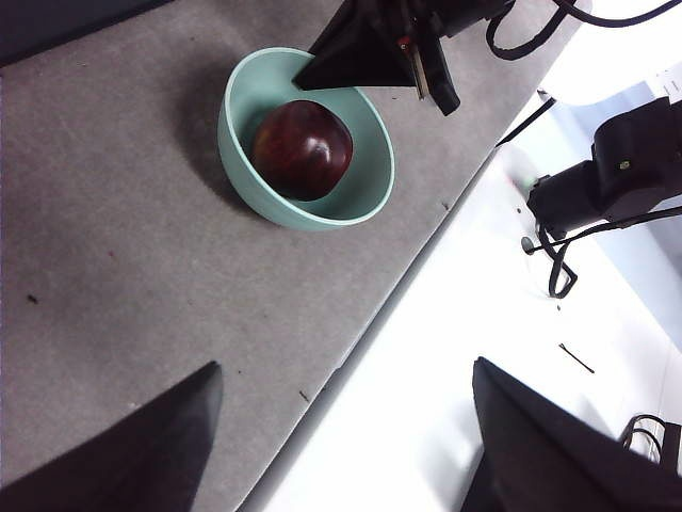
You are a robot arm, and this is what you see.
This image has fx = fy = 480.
With 18 in more along my pointing direction, would I still be short of the teal bowl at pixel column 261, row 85?
No

Tell me if the tool tip is pointed at the teal bowl with no more than 1.4 in of miss.
No

